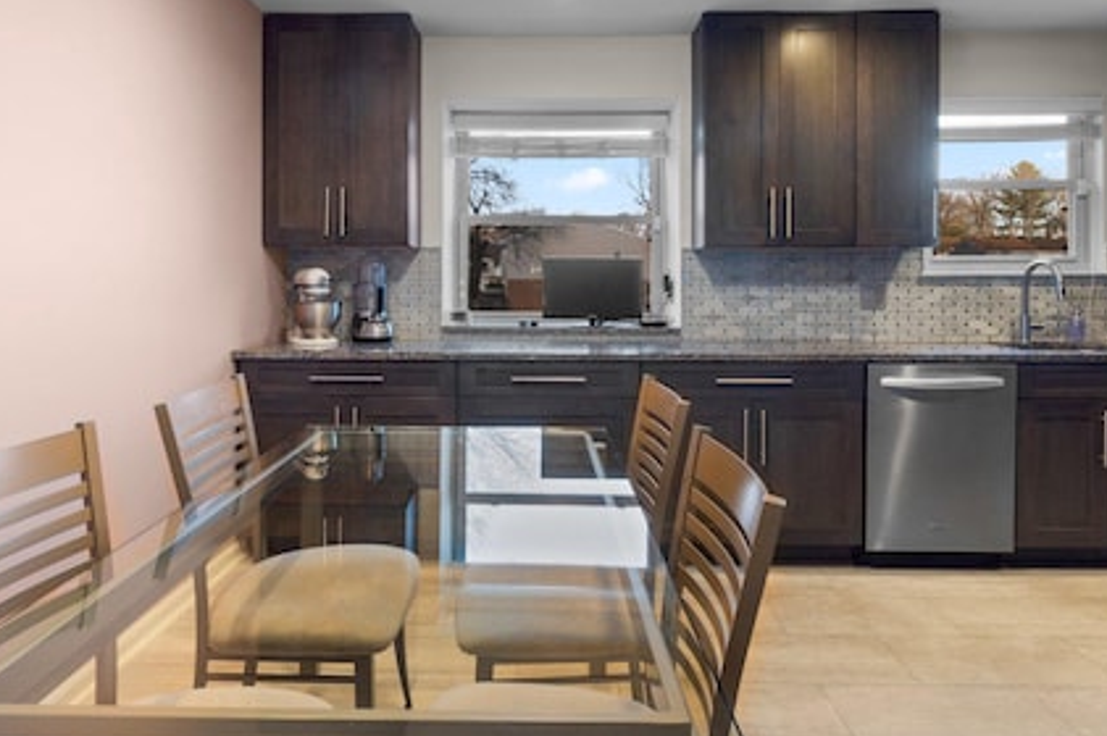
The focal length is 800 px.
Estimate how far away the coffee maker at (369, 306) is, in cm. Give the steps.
Endpoints: (372, 261), (372, 343)
Actual span ≈ 40.1 cm
Span in the image = 343 - 261 = 82 px
Depth = focal length * actual span / span in the image = 800 * 40.1 / 82 = 391.2 cm
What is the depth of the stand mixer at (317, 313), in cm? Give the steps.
Endpoints: (317, 267), (312, 350)
Actual span ≈ 38.4 cm
Span in the image = sqrt((317 - 312)^2 + (350 - 267)^2) = 83 px
Depth = focal length * actual span / span in the image = 800 * 38.4 / 83 = 370.1 cm
